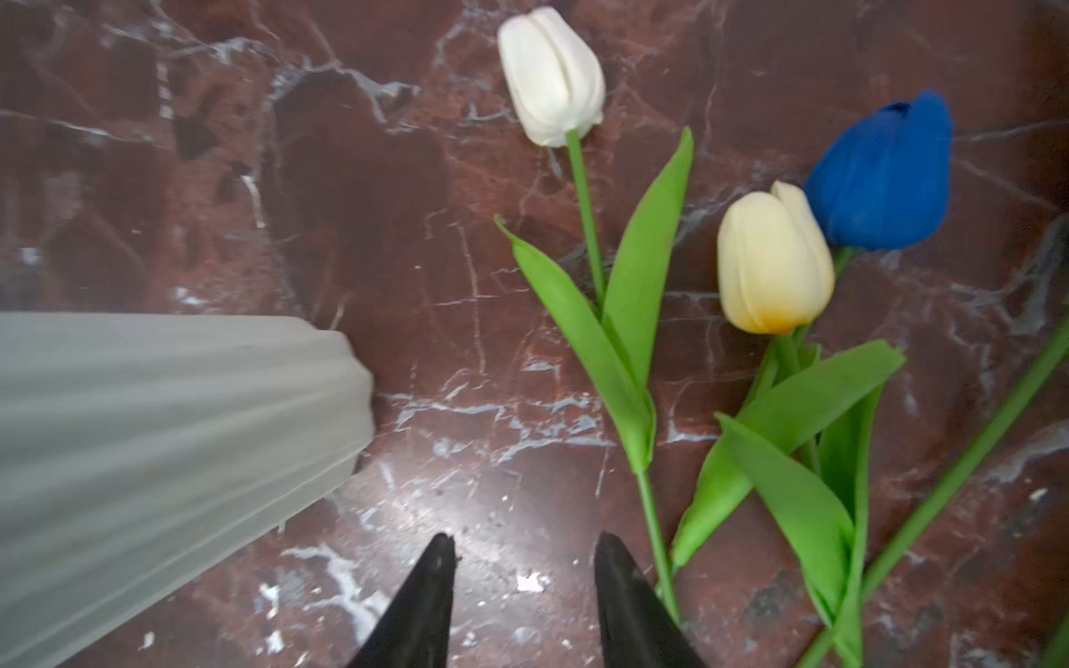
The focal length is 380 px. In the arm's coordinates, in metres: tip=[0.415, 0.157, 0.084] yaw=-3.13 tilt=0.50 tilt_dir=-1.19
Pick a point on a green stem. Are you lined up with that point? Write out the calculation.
Green stem: at (896, 544)
Going straight down, the gripper lands at: (549, 454)
Error right in the image ≈ 0.135 m
Error up in the image ≈ -0.026 m
Image right, in the arm's axes = (cos(yaw), sin(yaw)) = (cos(-3.13), sin(-3.13)) = (-1.000, -0.012)
Image up, in the arm's axes = (-sin(yaw), cos(yaw)) = (0.012, -1.000)
Move = error right × image right + error up × image up = 0.135 × (-1.000, -0.012) + (-0.026) × (0.012, -1.000) = (-0.135, 0.024) m
Target = tip + move = (0.415, 0.157) + (-0.135, 0.024) = (0.280, 0.181) m
Distance to move = √((-0.135)² + 0.024²) = 0.137 m
Lined up (within 0.02 m)? 0.137 ≥ 0.02, so no
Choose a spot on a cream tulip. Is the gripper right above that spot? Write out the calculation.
Cream tulip: at (774, 256)
Going straight down, the gripper lands at: (549, 454)
Error right in the image ≈ 0.079 m
Error up in the image ≈ 0.074 m
Image right, in the arm's axes = (cos(yaw), sin(yaw)) = (cos(-3.13), sin(-3.13)) = (-1.000, -0.012)
Image up, in the arm's axes = (-sin(yaw), cos(yaw)) = (0.012, -1.000)
Move = error right × image right + error up × image up = 0.079 × (-1.000, -0.012) + 0.074 × (0.012, -1.000) = (-0.078, -0.075) m
Target = tip + move = (0.415, 0.157) + (-0.078, -0.075) = (0.337, 0.082) m
Distance to move = √((-0.078)² + (-0.075)²) = 0.108 m
Lined up (within 0.02 m)? 0.108 ≥ 0.02, so no
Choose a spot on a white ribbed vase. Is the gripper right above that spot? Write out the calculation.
White ribbed vase: at (180, 427)
Going straight down, the gripper lands at: (549, 454)
Error right in the image ≈ -0.089 m
Error up in the image ≈ 0.028 m
Image right, in the arm's axes = (cos(yaw), sin(yaw)) = (cos(-3.13), sin(-3.13)) = (-1.000, -0.012)
Image up, in the arm's axes = (-sin(yaw), cos(yaw)) = (0.012, -1.000)
Move = error right × image right + error up × image up = -0.089 × (-1.000, -0.012) + 0.028 × (0.012, -1.000) = (0.089, -0.027) m
Target = tip + move = (0.415, 0.157) + (0.089, -0.027) = (0.504, 0.130) m
Distance to move = √(0.089² + (-0.027)²) = 0.093 m
Lined up (within 0.02 m)? 0.093 ≥ 0.02, so no
